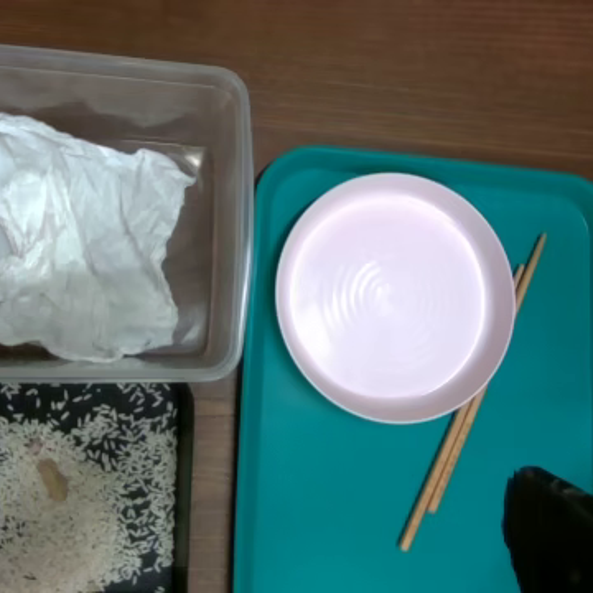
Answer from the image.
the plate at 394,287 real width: 19cm
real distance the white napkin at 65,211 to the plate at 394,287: 25cm
